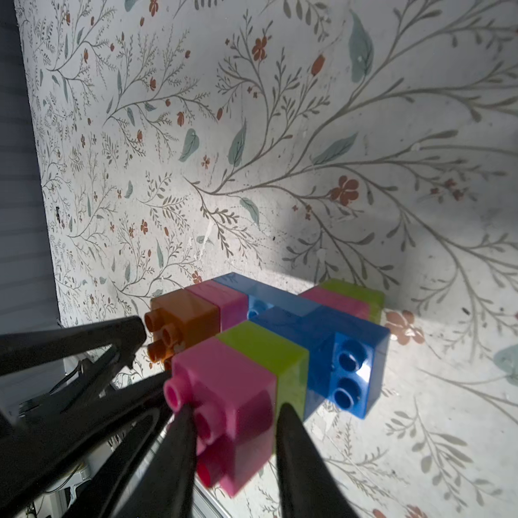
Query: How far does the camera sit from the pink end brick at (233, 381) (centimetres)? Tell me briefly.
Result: It's about 8.9 cm away.
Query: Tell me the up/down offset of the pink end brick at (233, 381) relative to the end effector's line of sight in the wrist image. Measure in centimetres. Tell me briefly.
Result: Around 1.5 cm up, I think.
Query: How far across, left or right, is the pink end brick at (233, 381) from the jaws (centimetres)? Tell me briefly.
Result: Roughly 0.3 cm to the left.
